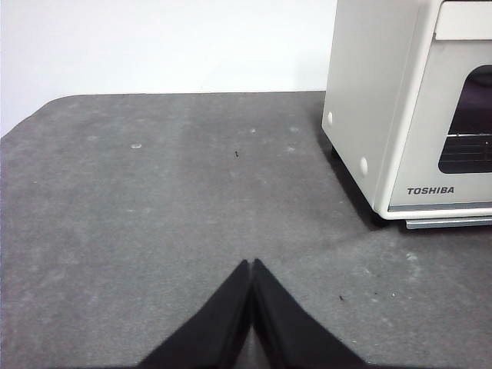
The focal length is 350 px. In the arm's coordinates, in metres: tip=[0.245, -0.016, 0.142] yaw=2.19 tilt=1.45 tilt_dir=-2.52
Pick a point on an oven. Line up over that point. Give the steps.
Oven: pixel (370, 116)
Where the gripper would land: below the image
Gap right in the image: about 0.106 m
Gap up in the image: about 0.216 m
Image right, in the arm's axes = (cos(yaw), sin(yaw)) = (cos(2.19), sin(2.19)) = (-0.580, 0.814)
Image up, in the arm's axes = (-sin(yaw), cos(yaw)) = (-0.814, -0.580)
Move = gap right * image right + gap up * image up = 0.106 * (-0.580, 0.814) + 0.216 * (-0.814, -0.580) = (-0.237, -0.039) m
New position = tip + move = (0.245, -0.016) + (-0.237, -0.039) = (0.008, -0.055) m
Length of the move = sqrt((-0.237)^2 + (-0.039)^2) = 0.240 m
Lined up before moving (within 0.02 m)? 0.240 >= 0.02, so no
